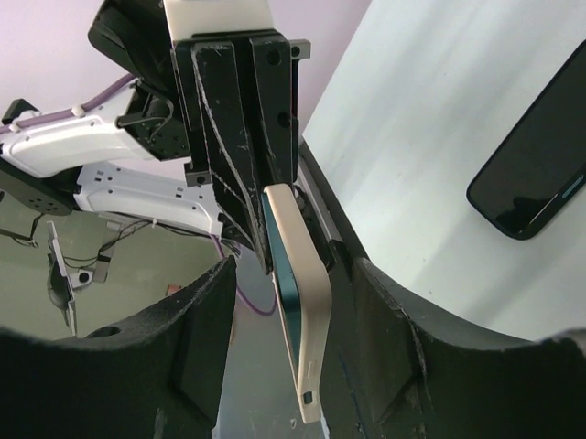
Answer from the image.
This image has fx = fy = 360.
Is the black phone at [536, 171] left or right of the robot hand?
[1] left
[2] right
2
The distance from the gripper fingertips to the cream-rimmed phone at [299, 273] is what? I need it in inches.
0.6 inches
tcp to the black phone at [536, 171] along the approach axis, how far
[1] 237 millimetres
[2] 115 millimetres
2
